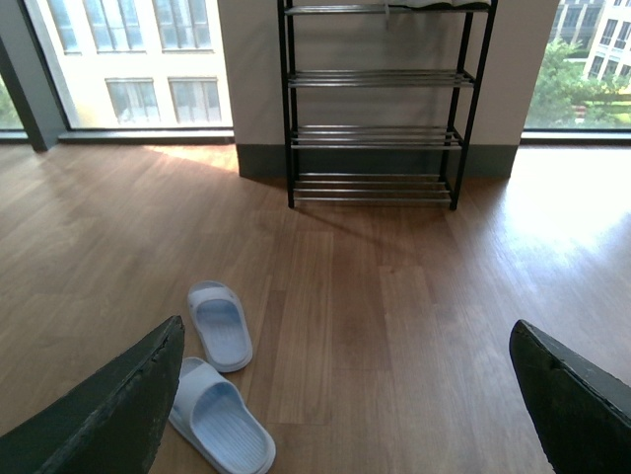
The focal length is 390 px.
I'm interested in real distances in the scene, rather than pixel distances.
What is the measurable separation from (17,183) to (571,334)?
5.650ft

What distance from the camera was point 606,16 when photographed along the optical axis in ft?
4.733

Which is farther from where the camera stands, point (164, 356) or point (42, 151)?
point (42, 151)

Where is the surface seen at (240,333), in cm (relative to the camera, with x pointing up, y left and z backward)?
(-17.5, 14.5, -75.2)

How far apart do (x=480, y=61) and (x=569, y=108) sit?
86.3 cm

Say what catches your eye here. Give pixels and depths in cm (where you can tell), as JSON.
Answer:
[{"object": "slides", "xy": [222, 327], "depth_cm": 76.2}, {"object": "rack", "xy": [375, 133]}]

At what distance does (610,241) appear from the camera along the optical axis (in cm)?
101.8

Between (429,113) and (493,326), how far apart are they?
770 millimetres

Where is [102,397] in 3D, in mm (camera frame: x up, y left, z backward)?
(-27, 38, -68)

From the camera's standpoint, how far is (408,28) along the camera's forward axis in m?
1.131

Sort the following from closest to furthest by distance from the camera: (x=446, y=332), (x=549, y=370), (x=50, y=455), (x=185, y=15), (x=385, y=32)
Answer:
(x=50, y=455) → (x=549, y=370) → (x=446, y=332) → (x=385, y=32) → (x=185, y=15)

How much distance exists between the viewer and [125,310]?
2.714 ft

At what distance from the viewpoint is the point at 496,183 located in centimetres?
130.9

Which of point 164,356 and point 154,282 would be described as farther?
point 154,282

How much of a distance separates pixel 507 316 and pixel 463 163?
1.815 ft

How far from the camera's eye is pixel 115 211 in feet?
3.905

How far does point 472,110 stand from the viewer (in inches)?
43.61

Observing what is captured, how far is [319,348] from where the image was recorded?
0.743m
